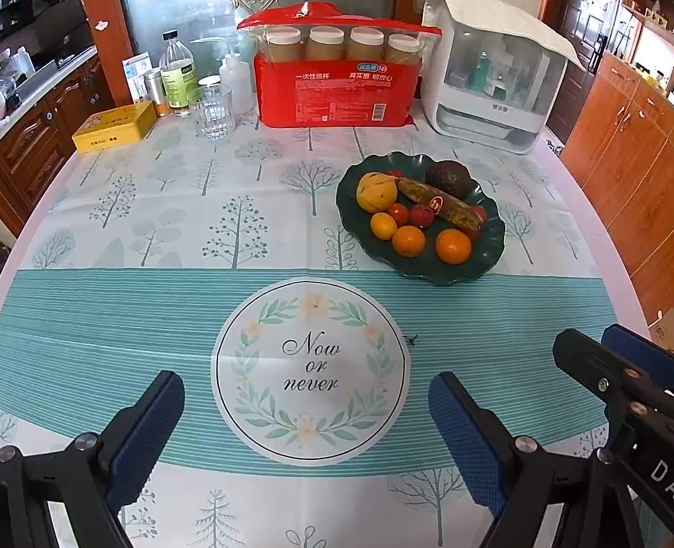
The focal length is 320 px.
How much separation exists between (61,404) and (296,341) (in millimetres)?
297

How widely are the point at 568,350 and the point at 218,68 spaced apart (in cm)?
75.0

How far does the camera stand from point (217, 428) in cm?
27.1

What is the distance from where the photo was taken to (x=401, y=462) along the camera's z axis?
0.27 m

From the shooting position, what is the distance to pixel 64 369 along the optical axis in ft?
0.89

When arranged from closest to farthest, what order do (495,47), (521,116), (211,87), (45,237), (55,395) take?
(55,395)
(45,237)
(495,47)
(521,116)
(211,87)

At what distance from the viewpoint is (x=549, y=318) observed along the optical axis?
37.2 cm

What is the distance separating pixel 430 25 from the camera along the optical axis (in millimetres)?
474

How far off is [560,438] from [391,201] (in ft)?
1.23

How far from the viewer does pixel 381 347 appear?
33.4cm

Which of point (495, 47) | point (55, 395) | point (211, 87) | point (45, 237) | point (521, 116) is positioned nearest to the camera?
point (55, 395)

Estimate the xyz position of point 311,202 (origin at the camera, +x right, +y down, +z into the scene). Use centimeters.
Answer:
(-3.5, -10.1, 44.6)

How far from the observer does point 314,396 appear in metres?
0.30

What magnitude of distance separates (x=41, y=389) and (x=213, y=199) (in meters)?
0.36

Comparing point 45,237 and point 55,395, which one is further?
point 45,237

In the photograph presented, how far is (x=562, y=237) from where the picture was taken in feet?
1.52

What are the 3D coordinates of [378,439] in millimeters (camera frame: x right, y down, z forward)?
(43, 158, 280)

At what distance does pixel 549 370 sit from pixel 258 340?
35.8cm

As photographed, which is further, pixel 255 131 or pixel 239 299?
pixel 255 131

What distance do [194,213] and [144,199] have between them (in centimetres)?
10.5

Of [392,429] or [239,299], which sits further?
[239,299]

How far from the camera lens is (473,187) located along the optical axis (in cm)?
46.3

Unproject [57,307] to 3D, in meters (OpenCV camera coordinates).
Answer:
(-0.379, 0.042, 0.316)
